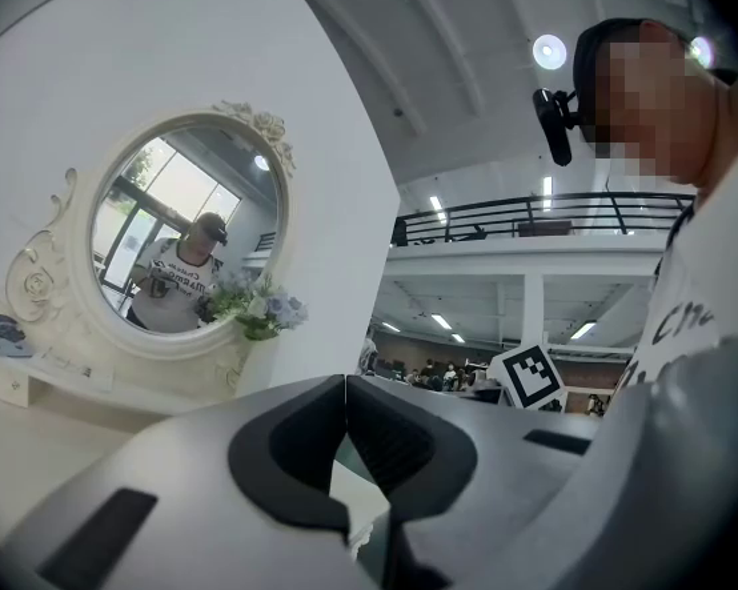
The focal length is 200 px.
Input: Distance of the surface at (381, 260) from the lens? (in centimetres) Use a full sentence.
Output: In this image, the depth of the surface at (381, 260) is roughly 105.1 centimeters.
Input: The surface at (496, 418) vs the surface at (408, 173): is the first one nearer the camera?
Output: Yep
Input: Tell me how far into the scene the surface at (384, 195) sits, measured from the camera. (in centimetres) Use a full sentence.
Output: From the lens, the surface at (384, 195) is about 103.4 centimeters away.
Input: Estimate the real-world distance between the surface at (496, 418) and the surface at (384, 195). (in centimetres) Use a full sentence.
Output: The estimated distance from the surface at (384, 195) to the surface at (496, 418) is 113.8 centimeters.
